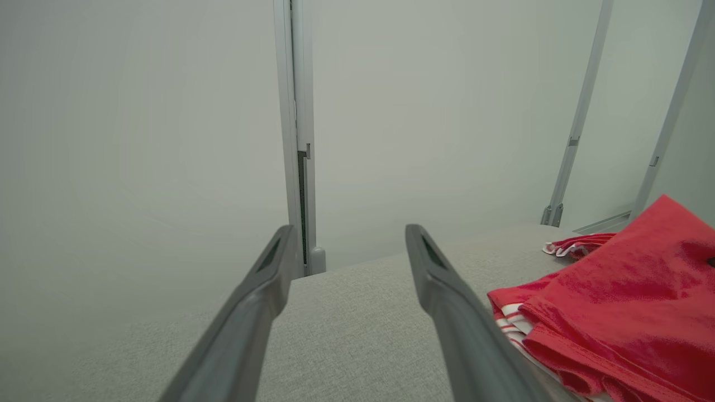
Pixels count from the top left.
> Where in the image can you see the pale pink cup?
I can't spot any pale pink cup.
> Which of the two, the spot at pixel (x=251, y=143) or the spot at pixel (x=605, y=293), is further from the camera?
the spot at pixel (x=251, y=143)
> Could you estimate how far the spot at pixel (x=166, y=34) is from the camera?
about 44 cm
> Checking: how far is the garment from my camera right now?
about 24 cm
